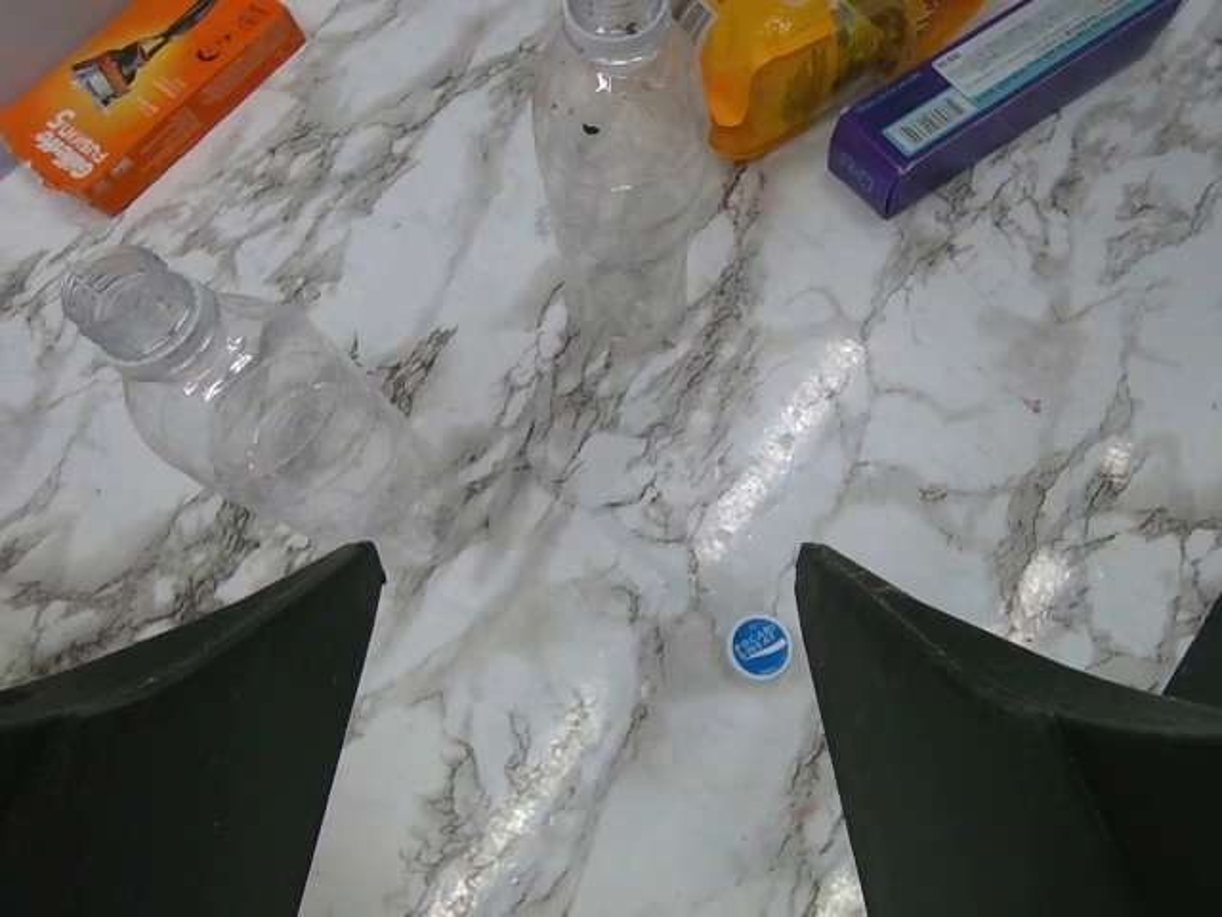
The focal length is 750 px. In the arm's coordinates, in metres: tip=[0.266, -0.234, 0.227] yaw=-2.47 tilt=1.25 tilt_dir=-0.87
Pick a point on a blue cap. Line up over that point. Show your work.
Blue cap: pixel (760, 648)
Spot straight below the gripper: (653, 672)
Offset right in the image ≈ 0.048 m
Offset up in the image ≈ 0.008 m
Image right, in the arm's axes = (cos(yaw), sin(yaw)) = (cos(-2.47), sin(-2.47)) = (-0.783, -0.622)
Image up, in the arm's axes = (-sin(yaw), cos(yaw)) = (0.622, -0.783)
Move = offset right · image right + offset up · image up = 0.048 · (-0.783, -0.622) + 0.008 · (0.622, -0.783) = (-0.033, -0.036) m
Goal = tip + move = (0.266, -0.234) + (-0.033, -0.036) = (0.233, -0.270) m
Length of the move = √((-0.033)² + (-0.036)²) = 0.049 m
Already lined up (within 0.02 m)? 0.049 ≥ 0.02, so no
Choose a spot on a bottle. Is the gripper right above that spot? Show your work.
Bottle: pixel (621, 113)
Spot straight below the gripper: (653, 672)
Offset right in the image ≈ 0.005 m (as if seen from straight overhead; perspective puts the point's pixel left of the landing spot)
Offset up in the image ≈ 0.153 m
Image right, in the arm's axes = (cos(yaw), sin(yaw)) = (cos(-2.47), sin(-2.47)) = (-0.783, -0.622)
Image up, in the arm's axes = (-sin(yaw), cos(yaw)) = (0.622, -0.783)
Move = offset right · image right + offset up · image up = 0.005 · (-0.783, -0.622) + 0.153 · (0.622, -0.783) = (0.091, -0.123) m
Goal = tip + move = (0.266, -0.234) + (0.091, -0.123) = (0.357, -0.357) m
Length of the move = √(0.091² + (-0.123)²) = 0.153 m
Lined up (within 0.02 m)? 0.153 ≥ 0.02, so no
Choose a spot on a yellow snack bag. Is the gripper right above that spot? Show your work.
Yellow snack bag: pixel (783, 62)
Spot straight below the gripper: (653, 672)
Offset right in the image ≈ 0.077 m
Offset up in the image ≈ 0.283 m
Image right, in the arm's axes = (cos(yaw), sin(yaw)) = (cos(-2.47), sin(-2.47)) = (-0.783, -0.622)
Image up, in the arm's axes = (-sin(yaw), cos(yaw)) = (0.622, -0.783)
Move = offset right · image right + offset up · image up = 0.077 · (-0.783, -0.622) + 0.283 · (0.622, -0.783) = (0.116, -0.269) m
Goal = tip + move = (0.266, -0.234) + (0.116, -0.269) = (0.382, -0.503) m
Length of the move = √(0.116² + (-0.269)²) = 0.293 m
Lined up (within 0.02 m)? 0.293 ≥ 0.02, so no
